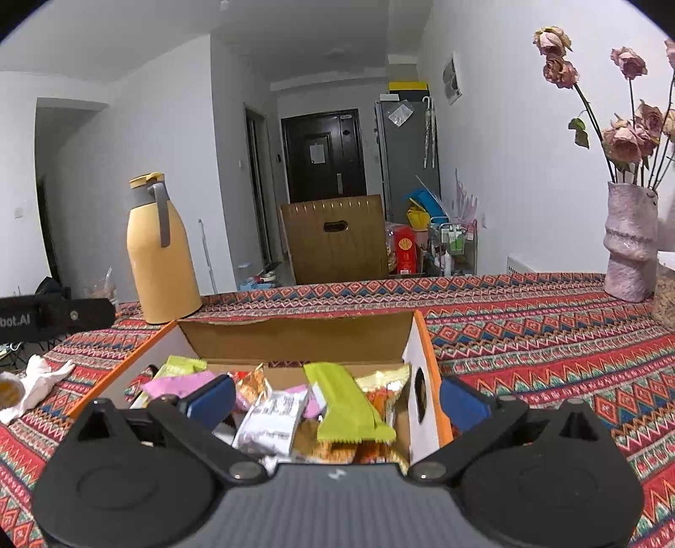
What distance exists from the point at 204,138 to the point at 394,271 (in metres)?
2.076

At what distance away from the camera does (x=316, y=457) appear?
201 mm

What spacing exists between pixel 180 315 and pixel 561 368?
26.52 inches

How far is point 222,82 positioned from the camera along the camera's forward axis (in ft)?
7.804

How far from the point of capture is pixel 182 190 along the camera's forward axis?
2.546 metres

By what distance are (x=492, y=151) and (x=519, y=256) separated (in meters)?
0.614

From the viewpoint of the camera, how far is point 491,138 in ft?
4.523

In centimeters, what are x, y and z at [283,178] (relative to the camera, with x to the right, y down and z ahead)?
(-83.8, -192.5, 449.6)

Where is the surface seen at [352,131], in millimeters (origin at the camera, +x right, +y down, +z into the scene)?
(217, -2613, 4223)

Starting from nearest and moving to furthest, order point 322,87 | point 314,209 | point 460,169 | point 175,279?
1. point 175,279
2. point 314,209
3. point 460,169
4. point 322,87

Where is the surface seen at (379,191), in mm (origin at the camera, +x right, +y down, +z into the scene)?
(618, -1722, 4550)

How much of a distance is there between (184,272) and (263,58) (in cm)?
386.7

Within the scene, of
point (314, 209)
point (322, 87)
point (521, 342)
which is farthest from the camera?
point (322, 87)

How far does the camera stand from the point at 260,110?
11.301ft

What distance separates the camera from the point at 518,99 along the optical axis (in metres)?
0.967

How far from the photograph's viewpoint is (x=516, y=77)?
90.8cm

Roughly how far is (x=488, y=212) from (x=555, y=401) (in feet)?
5.339

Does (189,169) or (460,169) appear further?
(189,169)

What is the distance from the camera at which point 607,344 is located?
332mm

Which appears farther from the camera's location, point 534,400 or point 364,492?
point 534,400

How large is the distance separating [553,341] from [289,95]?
16.415 feet

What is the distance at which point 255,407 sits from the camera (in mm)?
246
